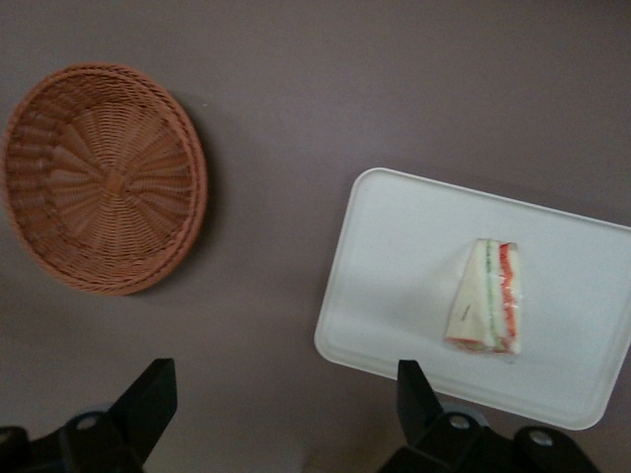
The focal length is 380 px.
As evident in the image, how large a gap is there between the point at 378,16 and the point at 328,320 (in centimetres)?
39.3

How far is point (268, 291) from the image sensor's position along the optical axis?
0.526 meters

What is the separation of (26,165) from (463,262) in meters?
0.598

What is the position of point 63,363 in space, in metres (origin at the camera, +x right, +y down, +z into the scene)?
(-0.390, 0.186, 0.582)

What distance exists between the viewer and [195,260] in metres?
0.535

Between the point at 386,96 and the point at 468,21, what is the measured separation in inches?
5.02

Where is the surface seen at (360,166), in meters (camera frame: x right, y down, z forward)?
(0.054, -0.097, 0.492)

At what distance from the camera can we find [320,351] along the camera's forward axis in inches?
20.34

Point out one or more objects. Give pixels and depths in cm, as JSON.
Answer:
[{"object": "tray", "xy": [394, 267], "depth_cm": 49.8}]

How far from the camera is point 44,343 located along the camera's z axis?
22.93 inches

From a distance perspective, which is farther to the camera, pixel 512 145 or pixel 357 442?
pixel 357 442

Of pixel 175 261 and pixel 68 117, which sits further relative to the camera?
pixel 68 117

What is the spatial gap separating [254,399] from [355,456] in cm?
16.3

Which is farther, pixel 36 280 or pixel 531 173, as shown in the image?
pixel 36 280

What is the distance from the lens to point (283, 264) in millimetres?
519

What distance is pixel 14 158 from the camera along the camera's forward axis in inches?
19.90

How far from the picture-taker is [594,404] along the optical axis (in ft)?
1.580

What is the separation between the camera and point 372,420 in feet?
1.728
